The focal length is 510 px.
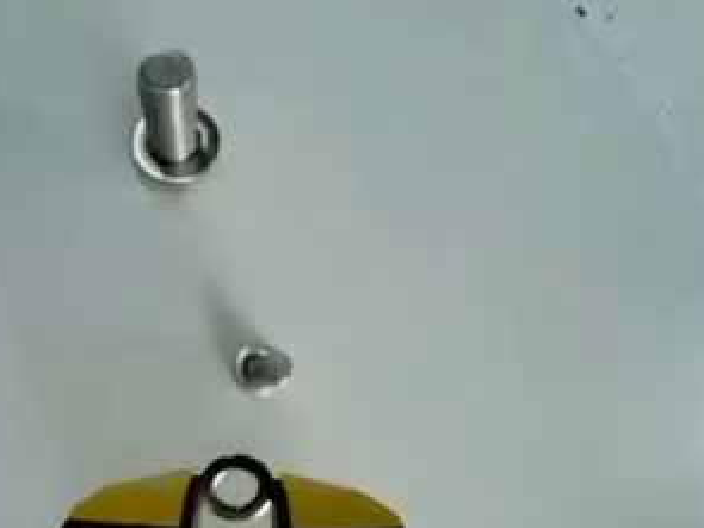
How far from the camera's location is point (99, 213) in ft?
0.62

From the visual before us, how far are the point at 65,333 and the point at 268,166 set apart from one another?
111mm

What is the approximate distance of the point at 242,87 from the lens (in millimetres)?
220

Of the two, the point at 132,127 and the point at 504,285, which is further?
the point at 504,285

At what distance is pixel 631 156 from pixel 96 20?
0.32 m

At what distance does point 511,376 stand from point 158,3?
0.25 metres

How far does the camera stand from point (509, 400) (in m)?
0.22

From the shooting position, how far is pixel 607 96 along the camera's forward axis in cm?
29.5

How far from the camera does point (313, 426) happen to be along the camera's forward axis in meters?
0.19

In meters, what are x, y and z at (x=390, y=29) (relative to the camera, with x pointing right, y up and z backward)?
(0.026, 0.124, -0.253)

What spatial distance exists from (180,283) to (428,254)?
108mm

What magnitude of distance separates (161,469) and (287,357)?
67 mm

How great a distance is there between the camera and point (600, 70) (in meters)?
0.30

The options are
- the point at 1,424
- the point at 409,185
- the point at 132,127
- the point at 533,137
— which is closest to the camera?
the point at 1,424

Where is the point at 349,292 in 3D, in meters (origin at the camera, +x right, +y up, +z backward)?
(-0.001, -0.012, -0.211)

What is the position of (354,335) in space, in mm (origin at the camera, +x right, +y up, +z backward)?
(1, -29, -207)

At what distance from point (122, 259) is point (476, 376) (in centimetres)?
16.0

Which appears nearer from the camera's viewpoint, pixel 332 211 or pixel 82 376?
pixel 82 376

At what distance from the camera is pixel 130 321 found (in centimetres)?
18.2

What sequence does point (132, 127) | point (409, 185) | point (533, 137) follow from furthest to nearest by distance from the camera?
point (533, 137) > point (409, 185) > point (132, 127)

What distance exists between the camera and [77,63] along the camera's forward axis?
7.90 inches

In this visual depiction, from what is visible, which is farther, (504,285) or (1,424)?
(504,285)

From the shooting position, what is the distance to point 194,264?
195 millimetres
